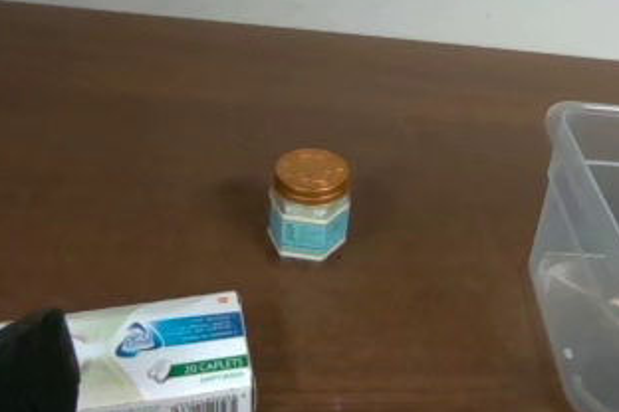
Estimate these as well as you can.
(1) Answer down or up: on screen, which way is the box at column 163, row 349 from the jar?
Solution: down
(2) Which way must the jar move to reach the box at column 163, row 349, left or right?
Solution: left
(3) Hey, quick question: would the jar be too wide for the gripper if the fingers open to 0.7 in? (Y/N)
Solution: Y
